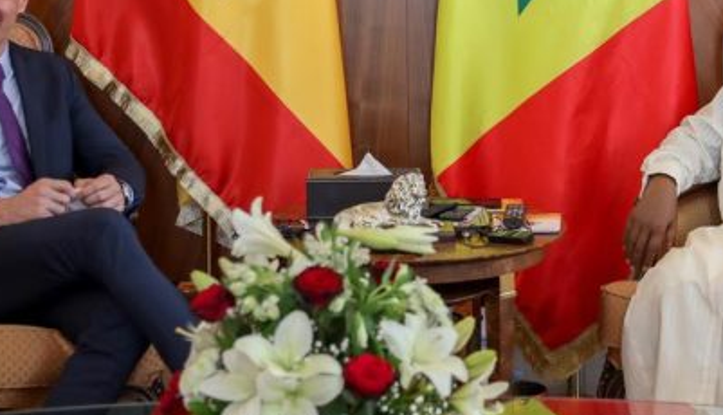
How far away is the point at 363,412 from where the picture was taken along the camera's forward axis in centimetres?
196

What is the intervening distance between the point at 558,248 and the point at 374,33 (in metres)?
0.76

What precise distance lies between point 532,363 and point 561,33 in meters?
0.87

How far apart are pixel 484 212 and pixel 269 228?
177 cm

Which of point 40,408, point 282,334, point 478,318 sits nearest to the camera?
point 282,334

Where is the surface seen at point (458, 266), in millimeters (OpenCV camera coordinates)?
(197, 119, 3399)

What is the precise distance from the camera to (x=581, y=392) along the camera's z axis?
15.6 feet

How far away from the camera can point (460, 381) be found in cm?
212

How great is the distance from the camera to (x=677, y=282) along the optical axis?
12.1 ft

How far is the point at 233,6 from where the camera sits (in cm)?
431

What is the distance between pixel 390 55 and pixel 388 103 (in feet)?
0.44

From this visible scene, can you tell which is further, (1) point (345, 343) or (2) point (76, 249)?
(2) point (76, 249)

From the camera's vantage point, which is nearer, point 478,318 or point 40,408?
point 40,408

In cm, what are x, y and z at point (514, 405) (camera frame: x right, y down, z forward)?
(26, 33, 285)

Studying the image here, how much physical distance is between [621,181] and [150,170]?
1.27 m

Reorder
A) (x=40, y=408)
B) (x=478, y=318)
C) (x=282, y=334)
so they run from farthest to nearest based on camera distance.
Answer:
(x=478, y=318), (x=40, y=408), (x=282, y=334)

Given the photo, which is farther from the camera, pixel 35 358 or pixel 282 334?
pixel 35 358

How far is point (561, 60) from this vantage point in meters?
4.35

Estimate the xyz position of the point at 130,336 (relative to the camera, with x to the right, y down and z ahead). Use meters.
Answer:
(-0.47, 0.26, 3.39)

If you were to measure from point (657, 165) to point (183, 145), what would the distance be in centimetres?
122

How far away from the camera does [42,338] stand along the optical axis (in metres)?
3.47

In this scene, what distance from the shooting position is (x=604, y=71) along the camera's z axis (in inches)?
171

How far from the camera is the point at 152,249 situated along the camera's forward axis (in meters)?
4.62
